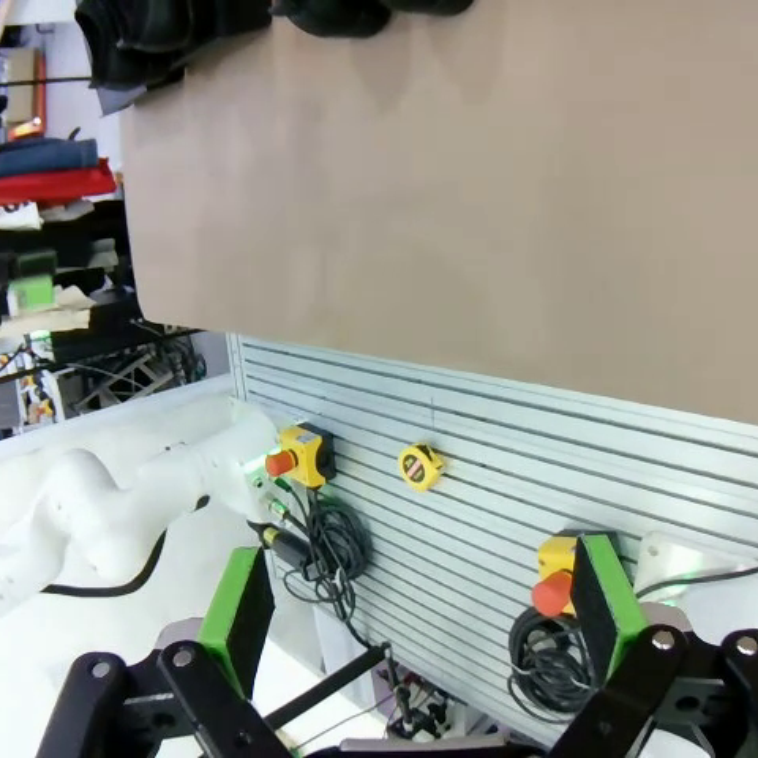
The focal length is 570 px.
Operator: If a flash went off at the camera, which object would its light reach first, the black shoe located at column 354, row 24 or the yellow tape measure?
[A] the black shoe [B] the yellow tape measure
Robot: [A]
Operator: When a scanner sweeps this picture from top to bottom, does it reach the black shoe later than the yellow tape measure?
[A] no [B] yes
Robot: [A]
